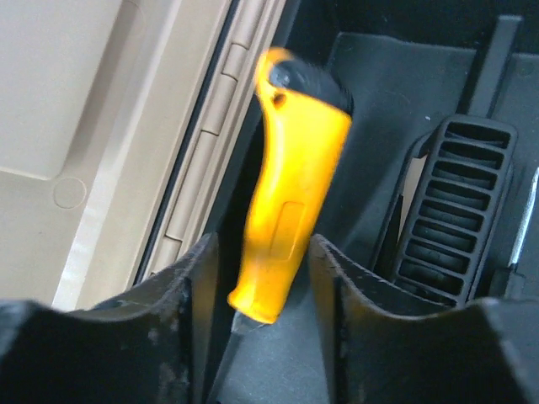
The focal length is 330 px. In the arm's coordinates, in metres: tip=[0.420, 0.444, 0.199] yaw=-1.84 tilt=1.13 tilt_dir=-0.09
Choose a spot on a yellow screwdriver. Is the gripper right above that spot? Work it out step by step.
Yellow screwdriver: pixel (307, 107)
Going straight down, the gripper lands at: (263, 242)
Offset right in the picture ≈ 0.030 m
Offset up in the picture ≈ 0.045 m
Picture right, in the arm's axes = (cos(yaw), sin(yaw)) = (cos(-1.84), sin(-1.84)) = (-0.266, -0.964)
Picture up, in the arm's axes = (-sin(yaw), cos(yaw)) = (0.964, -0.266)
Move = offset right × picture right + offset up × picture up = 0.030 × (-0.266, -0.964) + 0.045 × (0.964, -0.266) = (0.035, -0.041) m
Goal = tip + move = (0.420, 0.444) + (0.035, -0.041) = (0.455, 0.403) m
Length of the move = √(0.035² + (-0.041)²) = 0.054 m
Lined up (within 0.02 m)? 0.054 ≥ 0.02, so no
